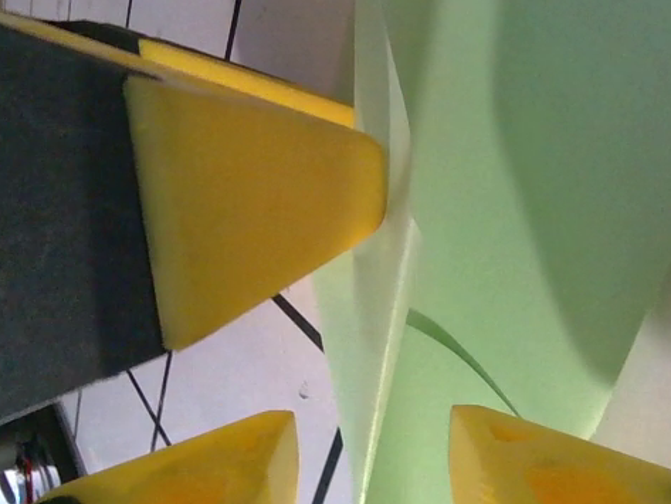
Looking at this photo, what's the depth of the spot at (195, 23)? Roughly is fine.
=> About 0.20 meters
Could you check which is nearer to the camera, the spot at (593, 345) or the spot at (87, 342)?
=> The spot at (87, 342)
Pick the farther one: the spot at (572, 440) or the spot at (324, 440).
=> The spot at (324, 440)
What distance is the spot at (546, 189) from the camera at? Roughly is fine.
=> About 0.10 meters
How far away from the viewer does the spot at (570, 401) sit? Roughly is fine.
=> About 0.10 meters
